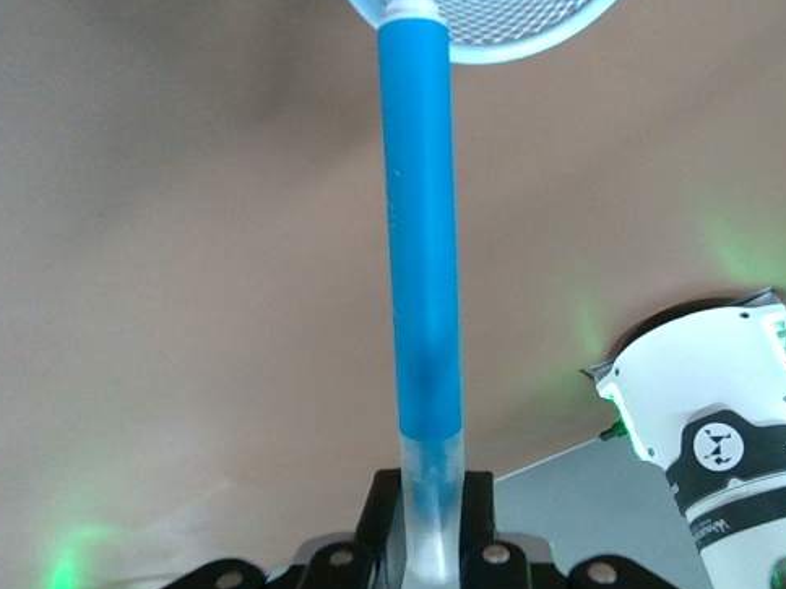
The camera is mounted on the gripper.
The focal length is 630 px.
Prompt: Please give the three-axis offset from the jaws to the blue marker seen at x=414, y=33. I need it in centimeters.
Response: 0.1 centimeters left, 11.2 centimeters up and 2.6 centimeters back

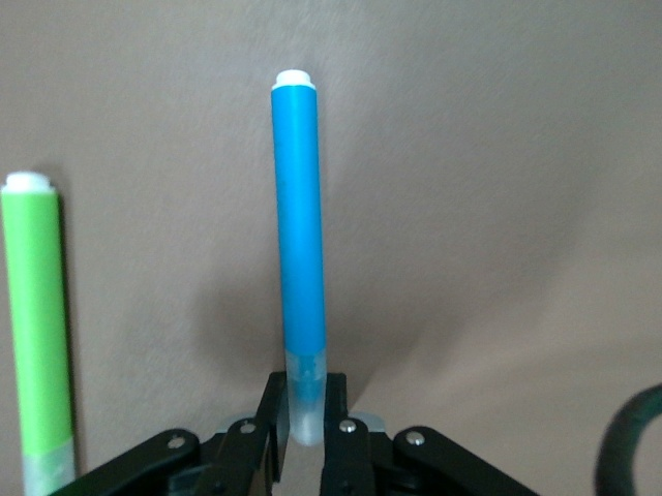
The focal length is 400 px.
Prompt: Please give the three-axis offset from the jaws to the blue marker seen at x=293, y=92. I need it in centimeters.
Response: 0.2 centimeters left, 11.3 centimeters up and 2.6 centimeters back

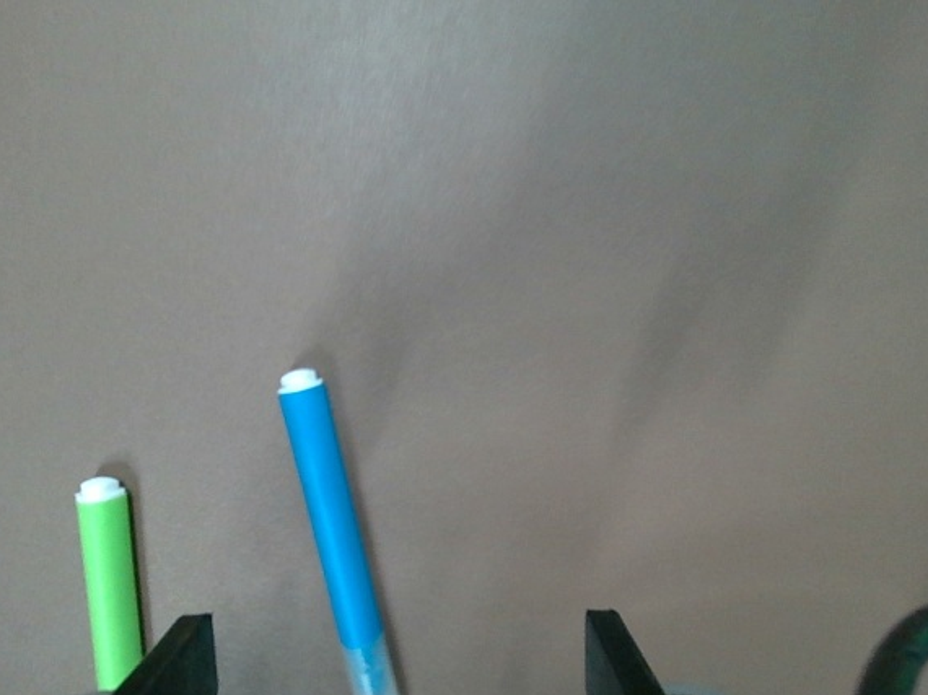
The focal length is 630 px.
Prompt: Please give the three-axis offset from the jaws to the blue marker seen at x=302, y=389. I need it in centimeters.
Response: 3.3 centimeters left, 5.6 centimeters up and 4.4 centimeters forward

